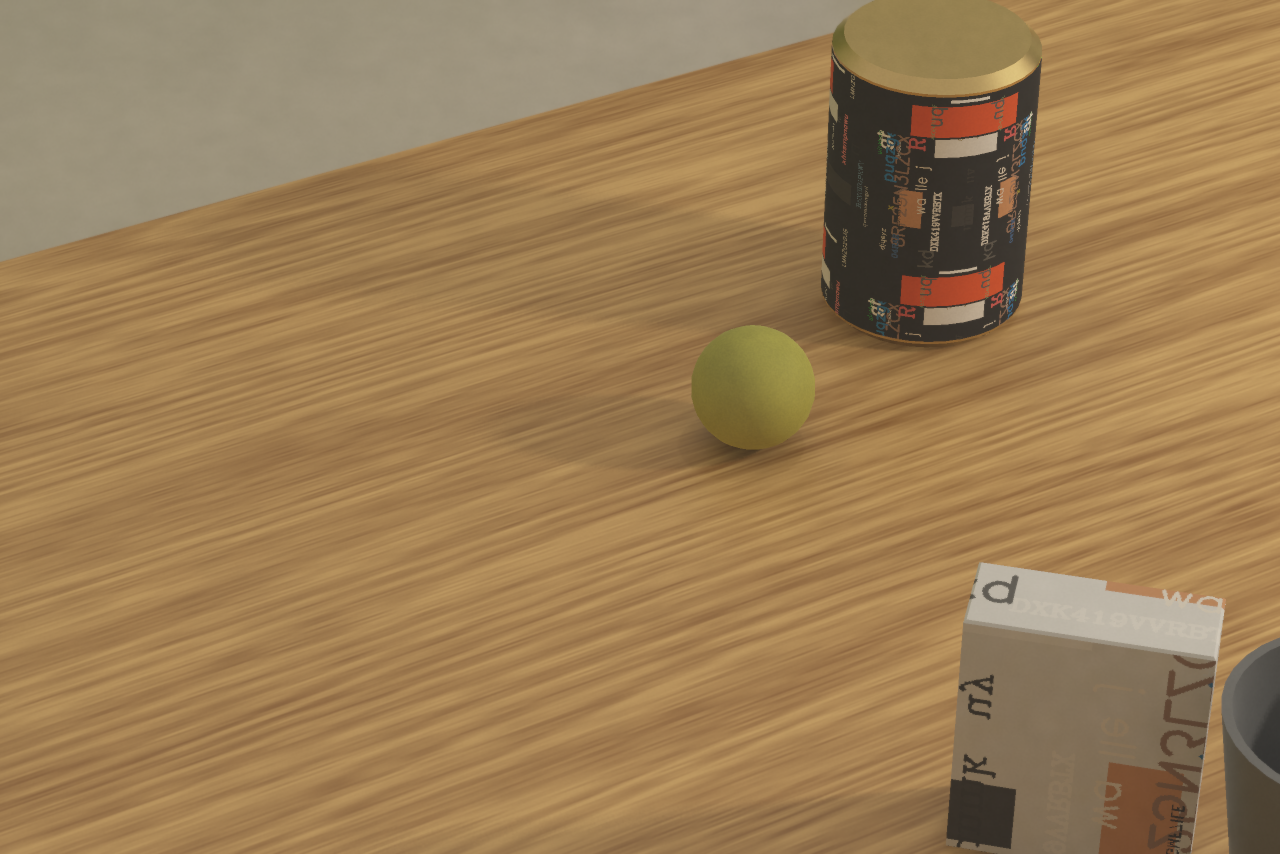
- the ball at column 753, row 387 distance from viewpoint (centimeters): 113.0
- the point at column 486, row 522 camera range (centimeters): 112.2
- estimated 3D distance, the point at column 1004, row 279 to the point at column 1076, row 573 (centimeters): 14.6
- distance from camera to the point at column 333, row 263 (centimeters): 125.7
